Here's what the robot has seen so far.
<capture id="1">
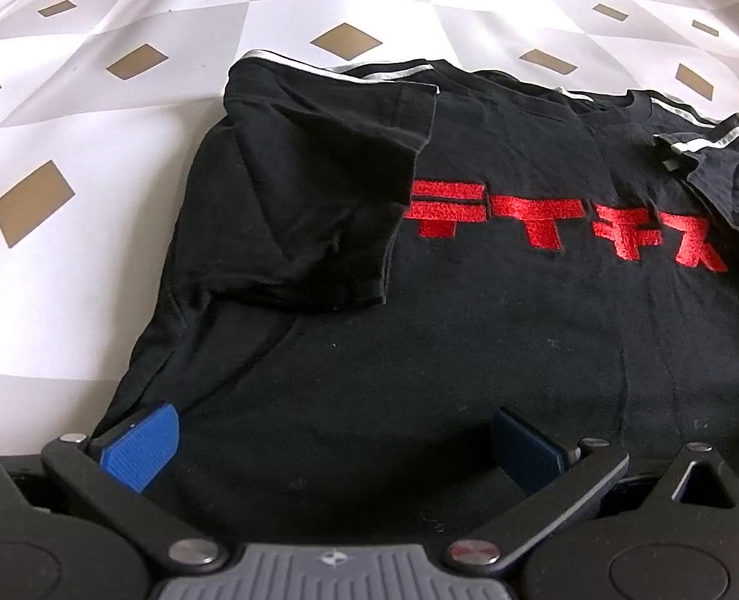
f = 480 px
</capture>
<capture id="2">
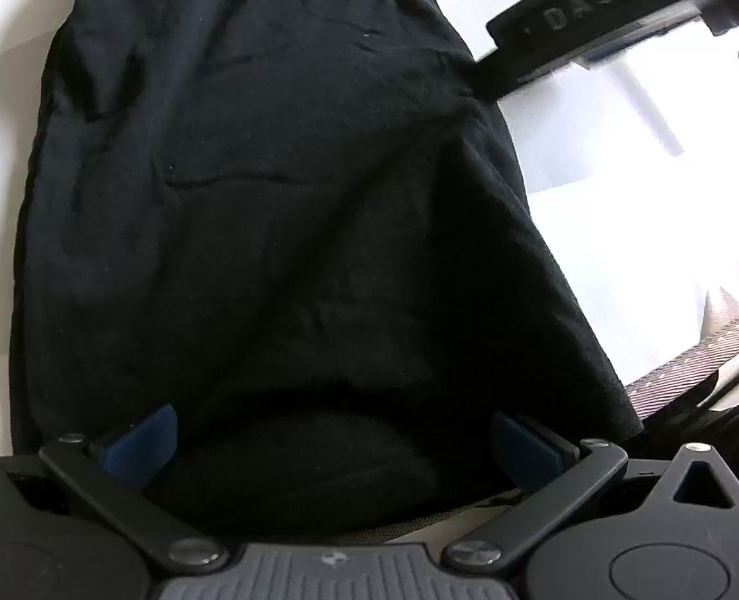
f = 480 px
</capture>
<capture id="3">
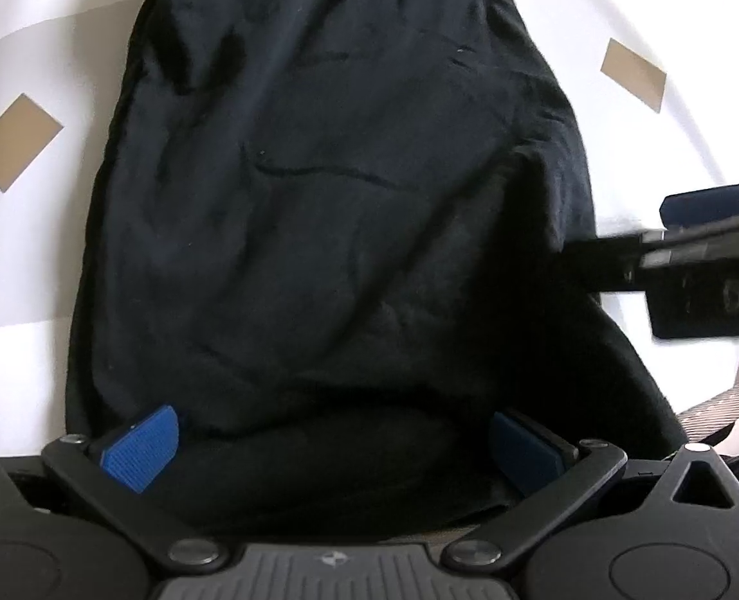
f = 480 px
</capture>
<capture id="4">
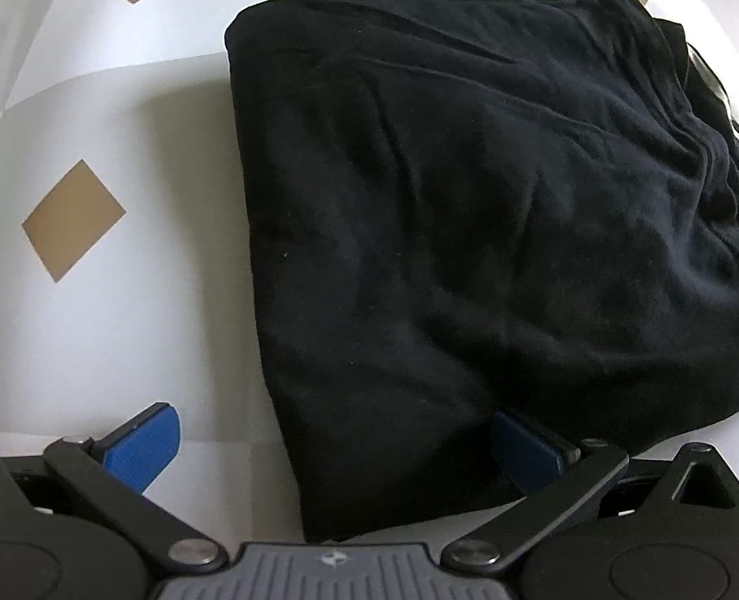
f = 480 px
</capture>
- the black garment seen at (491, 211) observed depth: 155 mm.
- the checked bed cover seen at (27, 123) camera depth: 194 mm.
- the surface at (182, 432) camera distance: 146 mm.
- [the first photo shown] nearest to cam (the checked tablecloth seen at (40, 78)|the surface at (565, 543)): The surface at (565, 543).
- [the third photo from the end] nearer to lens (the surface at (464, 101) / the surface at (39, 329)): The surface at (39, 329).
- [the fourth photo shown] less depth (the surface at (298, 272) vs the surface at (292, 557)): The surface at (292, 557).
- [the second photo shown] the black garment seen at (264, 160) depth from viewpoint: 174 mm.
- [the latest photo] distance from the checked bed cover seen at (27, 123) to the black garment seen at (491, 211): 233 mm.
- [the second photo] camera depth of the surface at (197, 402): 144 mm.
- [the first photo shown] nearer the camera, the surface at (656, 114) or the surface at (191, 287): The surface at (191, 287).
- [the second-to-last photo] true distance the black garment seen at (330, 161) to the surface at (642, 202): 151 mm.
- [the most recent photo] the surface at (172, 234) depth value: 170 mm.
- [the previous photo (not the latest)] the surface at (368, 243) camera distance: 172 mm.
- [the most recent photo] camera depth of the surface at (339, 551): 61 mm.
